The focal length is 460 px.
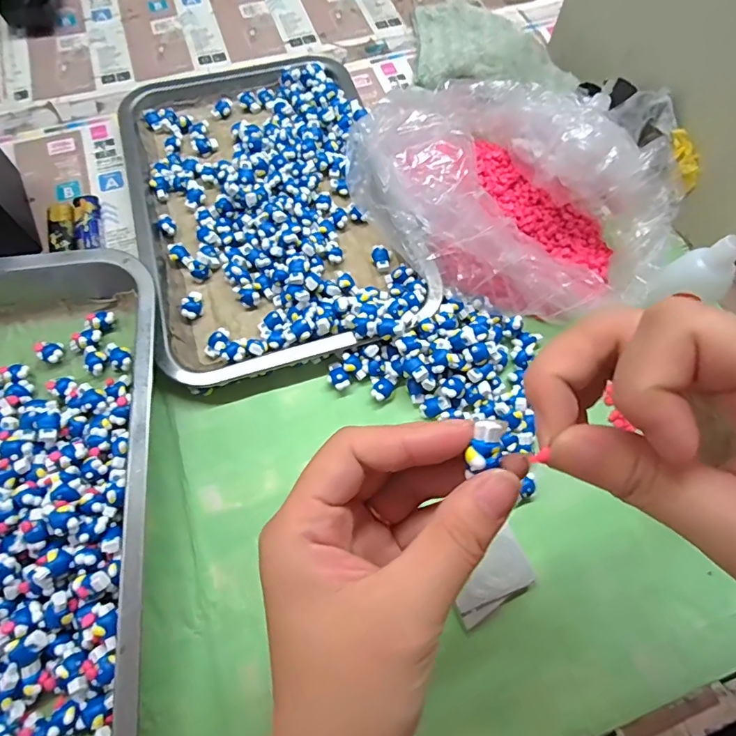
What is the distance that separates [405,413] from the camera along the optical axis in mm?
323

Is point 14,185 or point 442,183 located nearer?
point 442,183

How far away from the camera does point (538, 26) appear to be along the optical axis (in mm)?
500

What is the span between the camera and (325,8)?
0.51 metres

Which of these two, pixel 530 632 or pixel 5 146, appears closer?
pixel 530 632

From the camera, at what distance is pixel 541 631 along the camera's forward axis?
0.27m

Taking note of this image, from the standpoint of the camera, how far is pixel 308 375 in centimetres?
33.0

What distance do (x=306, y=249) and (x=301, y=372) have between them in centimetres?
9.6

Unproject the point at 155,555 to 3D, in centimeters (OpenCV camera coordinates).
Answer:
(-13.0, 11.5, 28.1)

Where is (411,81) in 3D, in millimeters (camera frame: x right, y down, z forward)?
(44, -290, 463)

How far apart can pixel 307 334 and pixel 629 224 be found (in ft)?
0.83

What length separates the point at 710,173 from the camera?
35.3 cm

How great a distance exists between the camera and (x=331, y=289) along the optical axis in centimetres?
34.2

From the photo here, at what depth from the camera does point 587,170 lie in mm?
321

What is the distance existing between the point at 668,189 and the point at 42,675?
48.8 cm

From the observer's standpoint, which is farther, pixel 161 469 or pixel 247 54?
pixel 247 54

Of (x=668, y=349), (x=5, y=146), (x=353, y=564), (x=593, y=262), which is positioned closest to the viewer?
(x=668, y=349)

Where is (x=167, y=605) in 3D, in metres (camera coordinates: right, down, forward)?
(-0.119, 0.141, 0.272)

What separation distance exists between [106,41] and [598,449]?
602 millimetres

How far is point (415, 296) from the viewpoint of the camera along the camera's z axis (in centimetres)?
32.6

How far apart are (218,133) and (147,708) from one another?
0.44 metres

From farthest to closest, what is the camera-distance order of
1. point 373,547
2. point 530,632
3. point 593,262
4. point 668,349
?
point 593,262
point 530,632
point 373,547
point 668,349

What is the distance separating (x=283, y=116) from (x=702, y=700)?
20.52 inches
